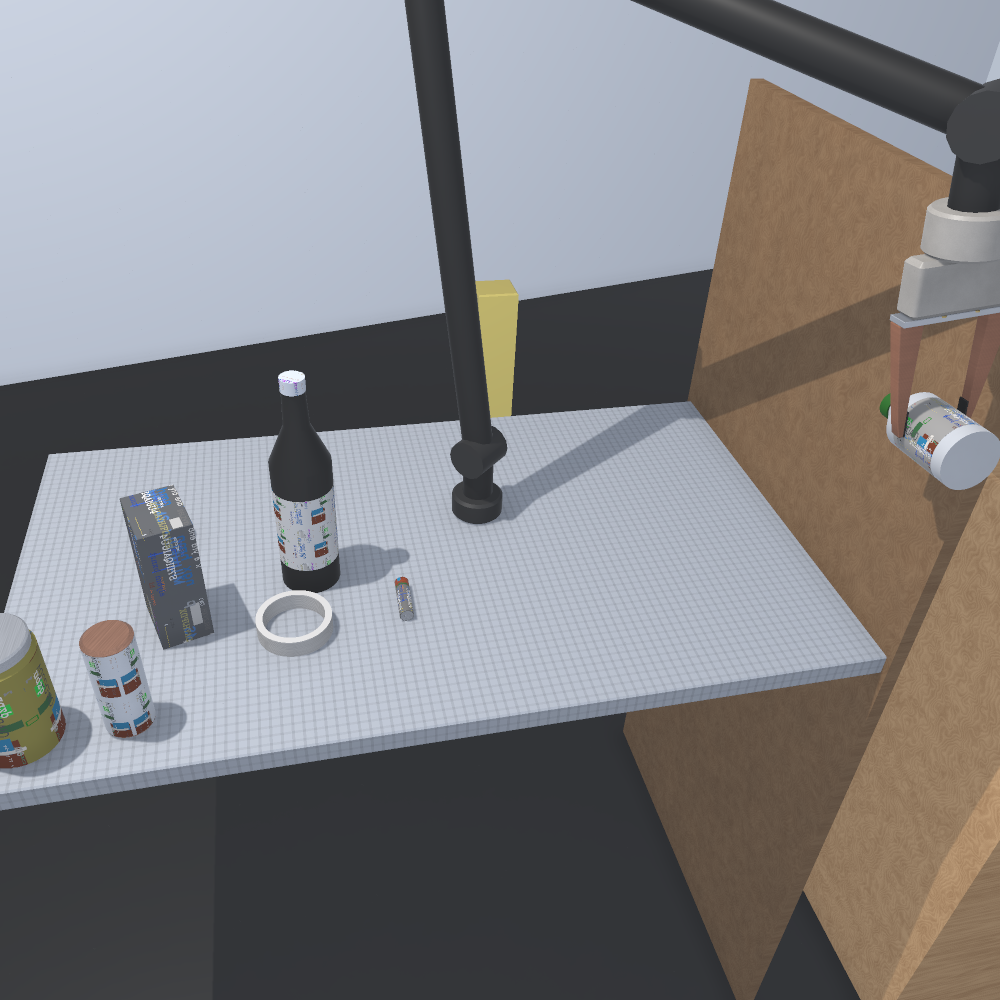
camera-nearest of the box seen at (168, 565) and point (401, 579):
the box seen at (168, 565)
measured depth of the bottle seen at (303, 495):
110.0 cm
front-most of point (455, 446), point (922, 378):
point (922, 378)
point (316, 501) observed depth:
111.3 cm
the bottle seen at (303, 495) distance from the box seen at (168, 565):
17.3 cm
